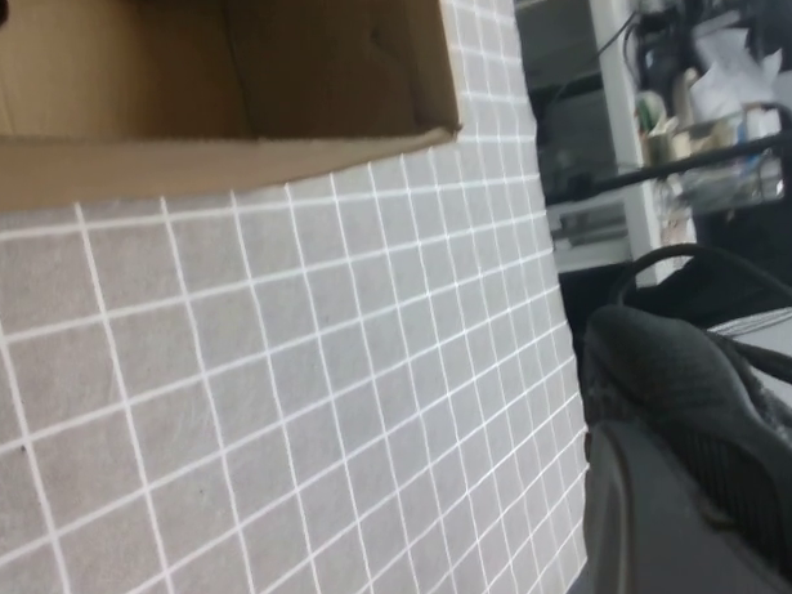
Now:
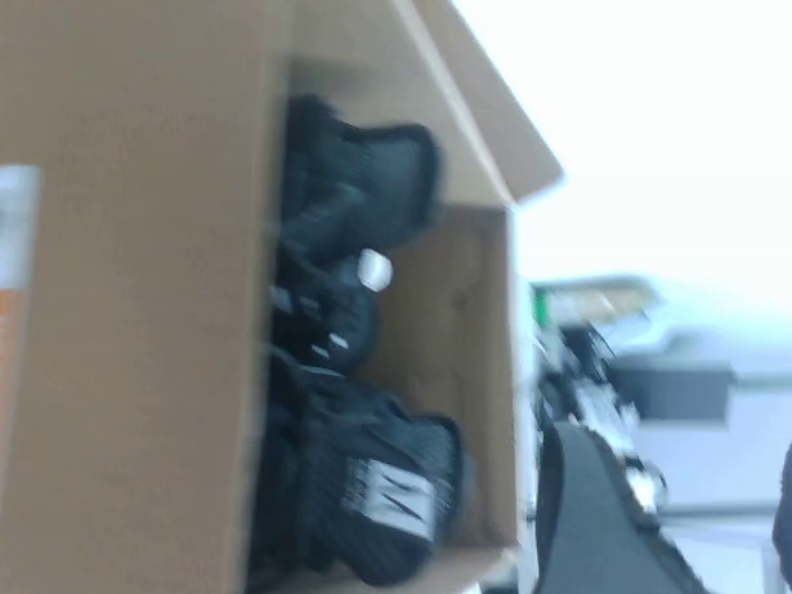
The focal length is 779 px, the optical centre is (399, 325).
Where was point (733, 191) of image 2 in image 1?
out of view
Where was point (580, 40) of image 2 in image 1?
out of view
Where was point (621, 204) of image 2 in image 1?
out of view
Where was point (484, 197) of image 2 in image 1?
out of view
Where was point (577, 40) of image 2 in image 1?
out of view
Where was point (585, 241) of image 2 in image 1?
out of view
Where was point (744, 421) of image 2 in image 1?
out of view
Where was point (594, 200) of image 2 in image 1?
out of view
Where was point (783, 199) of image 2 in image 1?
out of view
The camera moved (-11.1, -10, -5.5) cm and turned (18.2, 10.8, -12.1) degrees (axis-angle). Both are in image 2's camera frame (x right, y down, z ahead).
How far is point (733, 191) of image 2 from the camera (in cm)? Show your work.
In image 1: out of view, so can't triangulate
Depth by eye ≈ 110.9 cm
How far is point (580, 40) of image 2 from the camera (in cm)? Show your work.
In image 1: out of view, so can't triangulate
Depth by eye ≈ 68.8 cm
